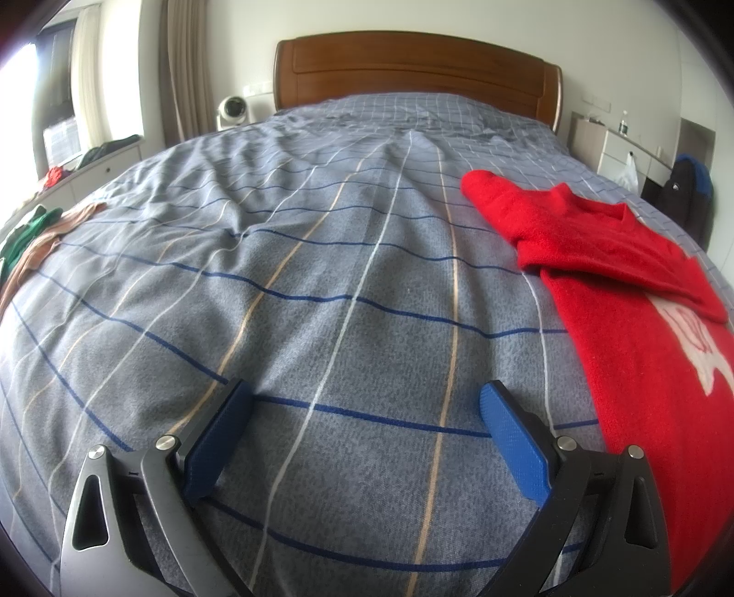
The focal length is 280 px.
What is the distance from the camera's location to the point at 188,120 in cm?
145.4

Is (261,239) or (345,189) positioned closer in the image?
(261,239)

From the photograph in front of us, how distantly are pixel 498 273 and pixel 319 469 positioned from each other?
0.439 ft

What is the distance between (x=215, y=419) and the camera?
71mm

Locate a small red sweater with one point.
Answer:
(642, 294)

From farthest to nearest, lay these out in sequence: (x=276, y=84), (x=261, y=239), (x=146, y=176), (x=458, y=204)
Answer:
(x=276, y=84), (x=146, y=176), (x=458, y=204), (x=261, y=239)

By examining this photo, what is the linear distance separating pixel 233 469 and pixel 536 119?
6.382 ft

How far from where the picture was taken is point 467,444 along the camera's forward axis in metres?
0.077

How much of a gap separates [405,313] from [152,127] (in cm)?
229.6

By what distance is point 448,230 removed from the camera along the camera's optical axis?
0.604 feet

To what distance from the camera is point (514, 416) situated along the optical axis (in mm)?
70

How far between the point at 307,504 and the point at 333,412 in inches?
1.22

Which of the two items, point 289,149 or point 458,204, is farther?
point 289,149

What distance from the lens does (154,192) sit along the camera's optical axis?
10.58 inches

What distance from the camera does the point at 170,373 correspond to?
0.092m

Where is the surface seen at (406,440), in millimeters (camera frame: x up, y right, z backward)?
(-42, 13, -79)

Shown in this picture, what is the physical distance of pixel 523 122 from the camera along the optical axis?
106.1 cm

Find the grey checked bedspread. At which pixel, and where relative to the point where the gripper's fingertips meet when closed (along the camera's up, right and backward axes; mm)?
(320, 275), offset (48, -20, -7)

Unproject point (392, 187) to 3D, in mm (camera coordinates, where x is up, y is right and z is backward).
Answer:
(105, 27, -242)

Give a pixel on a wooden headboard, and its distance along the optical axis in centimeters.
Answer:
(413, 69), 117.7 centimeters
